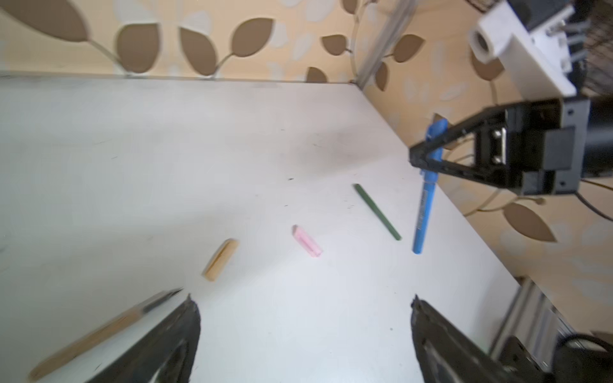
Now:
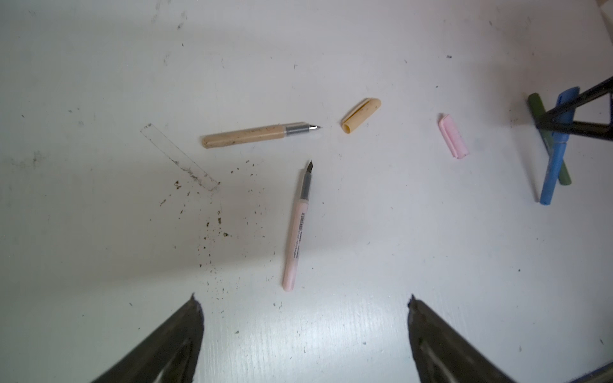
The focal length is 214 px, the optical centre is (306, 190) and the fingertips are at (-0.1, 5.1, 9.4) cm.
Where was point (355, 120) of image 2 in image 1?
[216, 268]
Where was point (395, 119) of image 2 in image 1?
[255, 247]
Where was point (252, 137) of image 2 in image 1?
[99, 338]
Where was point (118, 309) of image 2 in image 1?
out of view
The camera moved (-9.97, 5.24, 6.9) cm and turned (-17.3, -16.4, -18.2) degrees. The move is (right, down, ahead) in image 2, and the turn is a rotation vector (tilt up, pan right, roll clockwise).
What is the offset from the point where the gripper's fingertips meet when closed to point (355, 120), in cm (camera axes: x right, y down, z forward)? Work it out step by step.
Match in image 1: (216, 268)
Lens distortion: small
Without the rotation = (216, 268) rotated by (17.3, 16.4, 18.2) degrees = (276, 179)
Parallax in x = 276 − 355 = -79 px
Pixels from centre = 276 − 306 = -30 px
Depth = (focal length × move right − pixels from centre × move ahead) / parallax = (214 × (-9.97) − (-30) × 6.9) / (-79) = (-2133.58 − (-207)) / (-79) = -1926.58 / (-79) = 24.4 cm
Right of the camera ≈ 5.5 cm
Down from the camera ≈ -7.5 cm
Offset = (right, down, depth) − fingertips = (5.5, -7.5, 24.4) − (-0.1, 5.1, 9.4) = (5.6, -12.6, 15.0) cm
Would the fingertips close on that exact spot? no
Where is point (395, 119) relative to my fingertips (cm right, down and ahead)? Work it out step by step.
Match in image 1: (255, 247)
Lens distortion: small
Without the rotation = (255, 247) rotated by (17.3, 16.4, 18.2) degrees = (313, 173)
Parallax in x = 313 − 395 = -82 px
Pixels from centre = 313 − 306 = 7 px
Depth = (focal length × move right − pixels from centre × move ahead) / parallax = (214 × (-9.97) − 7 × 6.9) / (-82) = (-2133.58 − 48.3) / (-82) = -2181.88 / (-82) = 26.6 cm
Right of the camera ≈ 11.1 cm
Down from the camera ≈ -8.3 cm
Offset = (right, down, depth) − fingertips = (11.1, -8.3, 26.6) − (-0.1, 5.1, 9.4) = (11.2, -13.4, 17.2) cm
Would the fingertips close on that exact spot? no
